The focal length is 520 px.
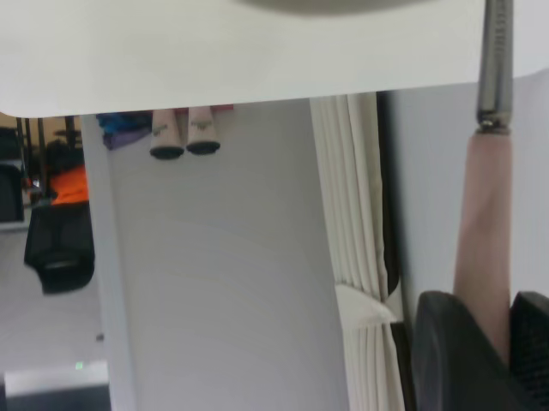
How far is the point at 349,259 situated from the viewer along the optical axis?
1300 mm

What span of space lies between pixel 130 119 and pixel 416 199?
811 millimetres

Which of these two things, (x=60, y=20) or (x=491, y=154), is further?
(x=60, y=20)

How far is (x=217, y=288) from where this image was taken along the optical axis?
1.496m

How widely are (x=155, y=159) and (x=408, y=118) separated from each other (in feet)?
2.523

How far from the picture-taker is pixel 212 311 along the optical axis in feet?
4.901

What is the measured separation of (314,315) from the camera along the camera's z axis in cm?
150.9

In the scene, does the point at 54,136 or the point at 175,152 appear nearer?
the point at 175,152

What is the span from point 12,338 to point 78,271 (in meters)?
1.111

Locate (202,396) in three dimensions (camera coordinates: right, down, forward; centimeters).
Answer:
(-22.0, 51.9, 148.5)

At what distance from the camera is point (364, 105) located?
1.141 meters

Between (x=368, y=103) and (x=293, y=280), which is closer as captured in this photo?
(x=368, y=103)

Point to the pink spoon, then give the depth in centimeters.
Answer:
(485, 232), 12.3 centimeters

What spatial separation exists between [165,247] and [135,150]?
28.8 cm

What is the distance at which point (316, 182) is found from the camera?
4.956ft

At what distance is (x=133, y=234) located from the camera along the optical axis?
1481mm

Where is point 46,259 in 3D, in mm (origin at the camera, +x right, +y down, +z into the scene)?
(-1385, 281, 3146)

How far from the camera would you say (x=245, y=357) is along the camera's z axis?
1497mm
